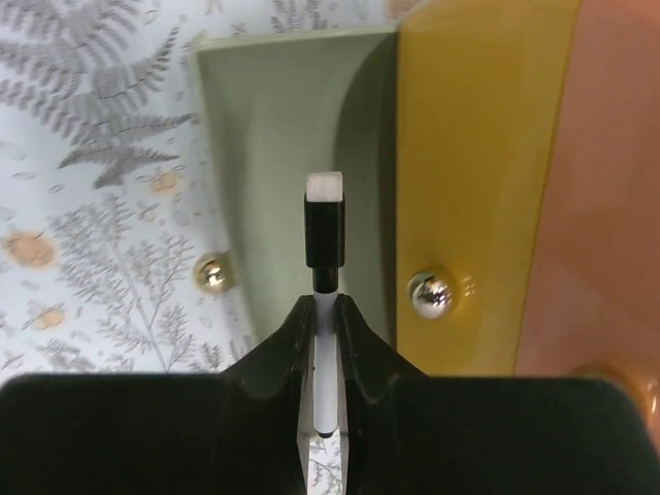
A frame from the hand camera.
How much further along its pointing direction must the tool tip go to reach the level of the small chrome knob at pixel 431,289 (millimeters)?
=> 17 mm
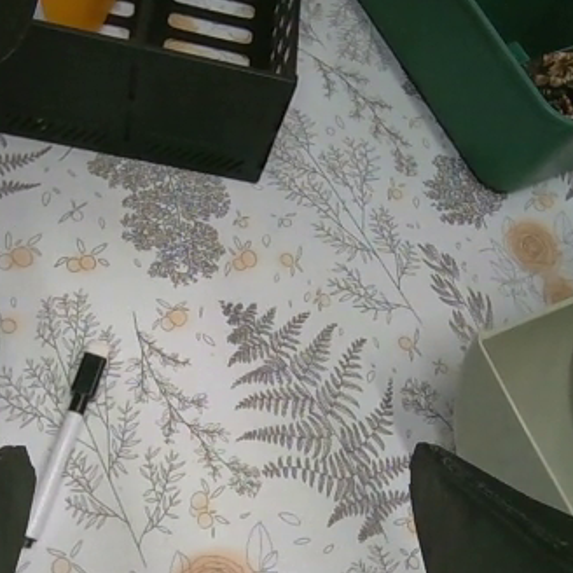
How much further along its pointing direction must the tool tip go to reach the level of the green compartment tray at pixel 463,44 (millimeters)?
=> 353 mm
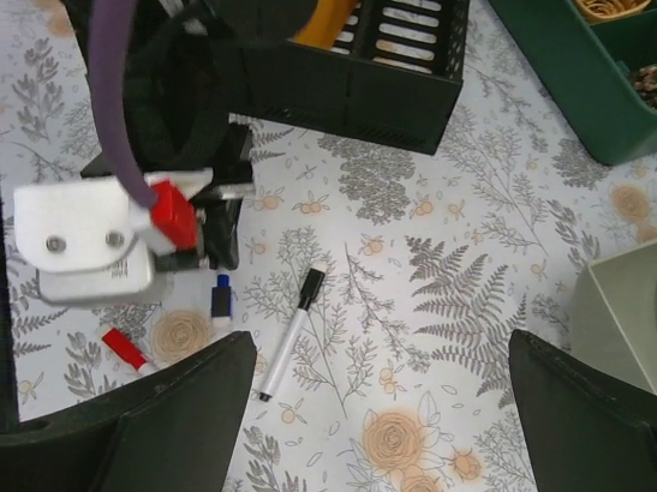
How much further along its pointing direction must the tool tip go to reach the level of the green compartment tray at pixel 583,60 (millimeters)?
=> 337 mm
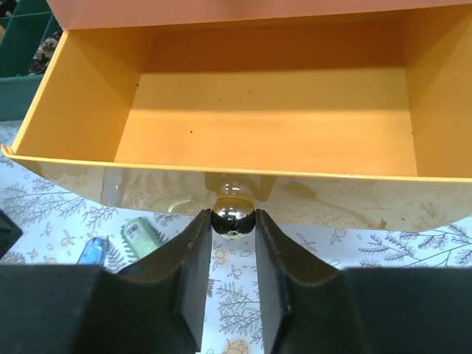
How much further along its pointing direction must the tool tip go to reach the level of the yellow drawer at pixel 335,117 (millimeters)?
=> 80 mm
